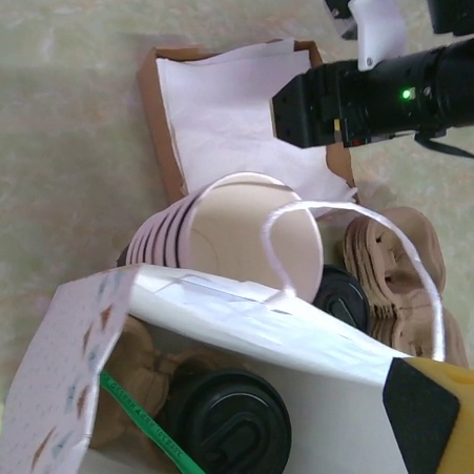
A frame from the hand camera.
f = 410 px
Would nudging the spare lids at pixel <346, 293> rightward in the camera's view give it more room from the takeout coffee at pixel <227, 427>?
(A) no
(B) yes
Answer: B
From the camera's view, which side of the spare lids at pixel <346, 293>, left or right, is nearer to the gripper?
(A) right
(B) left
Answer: B
